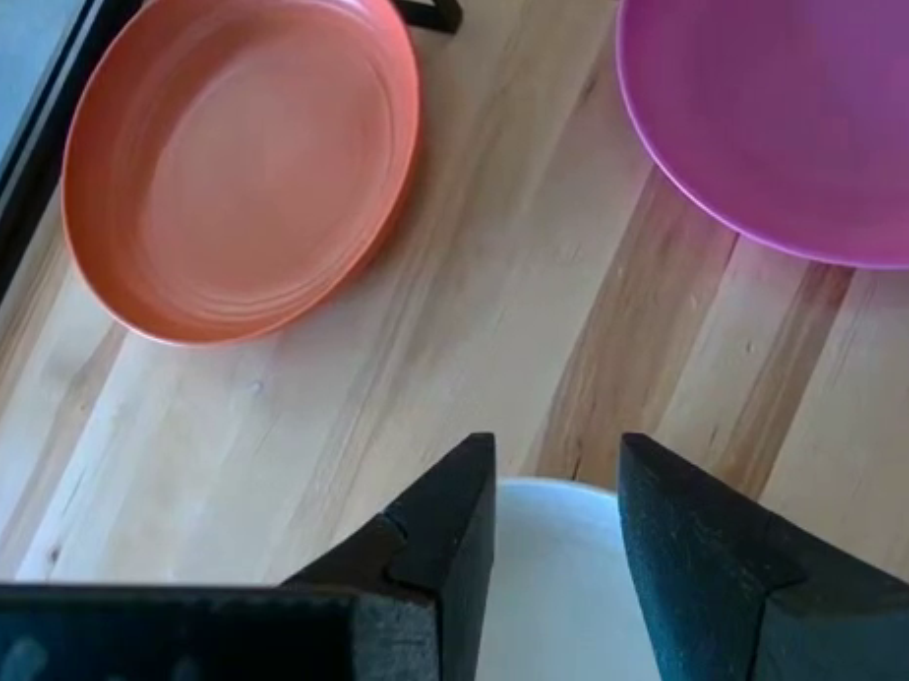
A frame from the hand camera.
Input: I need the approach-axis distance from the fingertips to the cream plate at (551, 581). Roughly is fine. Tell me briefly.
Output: About 106 mm along the axis.
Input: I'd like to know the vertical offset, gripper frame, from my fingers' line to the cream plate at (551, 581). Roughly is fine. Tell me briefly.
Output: Looks like 113 mm down.
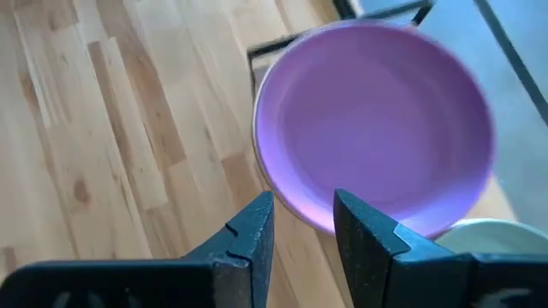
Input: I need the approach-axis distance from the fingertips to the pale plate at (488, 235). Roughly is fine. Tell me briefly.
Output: About 112 mm along the axis.
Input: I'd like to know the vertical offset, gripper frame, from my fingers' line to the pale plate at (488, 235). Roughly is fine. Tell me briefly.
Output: Looks like 101 mm down.
